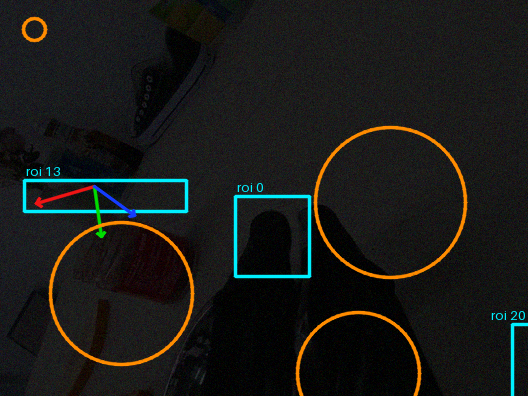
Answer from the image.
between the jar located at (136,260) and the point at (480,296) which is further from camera jar located at (136,260)
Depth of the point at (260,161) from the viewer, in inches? 10
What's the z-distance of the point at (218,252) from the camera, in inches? 10
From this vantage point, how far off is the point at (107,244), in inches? 9
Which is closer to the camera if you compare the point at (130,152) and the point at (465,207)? point at (465,207)
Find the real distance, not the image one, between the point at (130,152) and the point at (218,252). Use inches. 19
